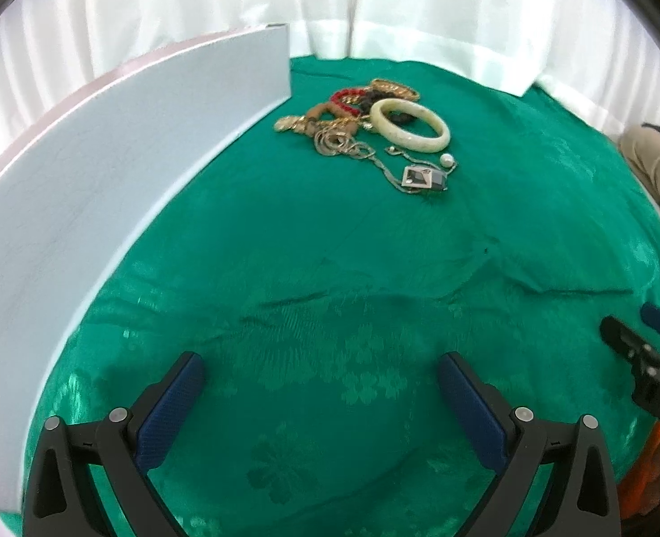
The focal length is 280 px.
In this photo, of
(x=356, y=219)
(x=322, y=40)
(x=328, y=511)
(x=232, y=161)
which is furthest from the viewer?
(x=322, y=40)

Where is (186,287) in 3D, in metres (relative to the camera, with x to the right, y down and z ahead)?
(-0.070, 0.009, 0.124)

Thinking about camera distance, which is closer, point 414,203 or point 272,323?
point 272,323

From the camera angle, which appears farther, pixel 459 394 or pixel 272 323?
pixel 272 323

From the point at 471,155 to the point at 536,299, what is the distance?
5.72 inches

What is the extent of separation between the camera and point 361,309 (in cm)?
12.0

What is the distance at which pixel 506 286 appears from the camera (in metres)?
0.129

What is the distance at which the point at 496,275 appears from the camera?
0.434 feet

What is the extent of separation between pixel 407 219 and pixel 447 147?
115 mm

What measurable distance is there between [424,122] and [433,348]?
0.228 m

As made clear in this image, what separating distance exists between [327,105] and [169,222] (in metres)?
0.190

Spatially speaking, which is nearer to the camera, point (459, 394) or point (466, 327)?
point (459, 394)

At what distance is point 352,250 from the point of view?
140 millimetres

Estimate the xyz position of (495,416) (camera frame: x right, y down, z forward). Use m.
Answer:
(0.049, 0.043, 0.063)

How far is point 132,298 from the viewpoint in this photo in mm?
117

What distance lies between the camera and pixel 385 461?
82 millimetres

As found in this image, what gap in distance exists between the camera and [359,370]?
103 millimetres

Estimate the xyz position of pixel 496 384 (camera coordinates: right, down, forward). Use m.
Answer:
(0.073, 0.049, 0.097)

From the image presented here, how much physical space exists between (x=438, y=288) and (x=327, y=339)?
0.059m

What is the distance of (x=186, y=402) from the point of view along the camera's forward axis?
0.082 metres

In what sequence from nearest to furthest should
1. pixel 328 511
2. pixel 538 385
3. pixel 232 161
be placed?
pixel 328 511, pixel 538 385, pixel 232 161

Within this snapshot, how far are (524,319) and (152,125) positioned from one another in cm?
22.8

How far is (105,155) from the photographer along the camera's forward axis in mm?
96
